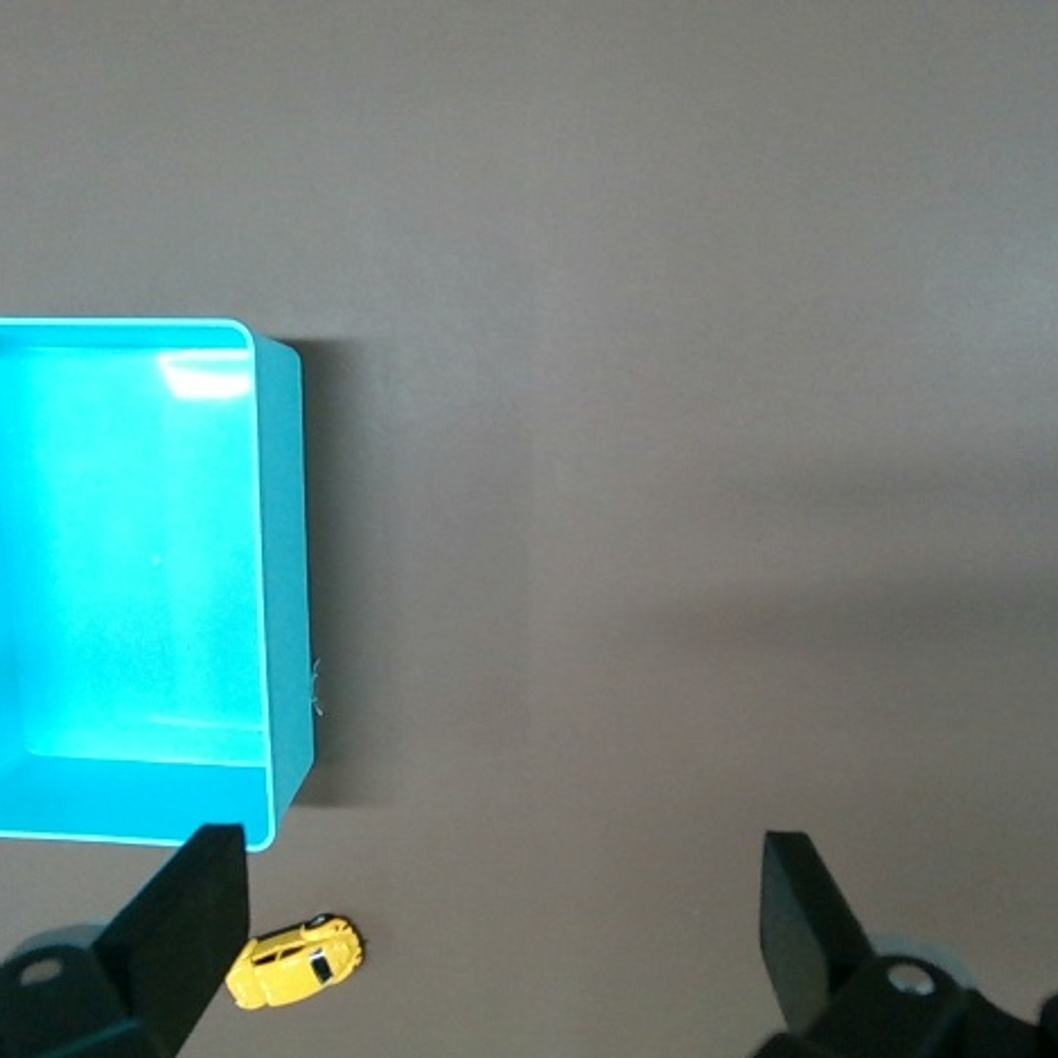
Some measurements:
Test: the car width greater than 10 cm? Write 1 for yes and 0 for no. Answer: 0
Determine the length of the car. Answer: Estimated 10.7 cm.
